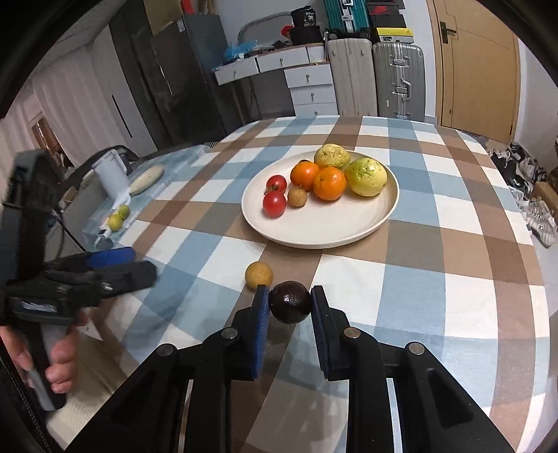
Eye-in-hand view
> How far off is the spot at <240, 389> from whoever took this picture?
13.7 centimetres.
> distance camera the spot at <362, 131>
40.0 centimetres.
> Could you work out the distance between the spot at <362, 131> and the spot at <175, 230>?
41.4 centimetres.
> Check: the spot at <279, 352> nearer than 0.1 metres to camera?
No.
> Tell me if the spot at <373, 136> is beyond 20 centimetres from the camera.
Yes.
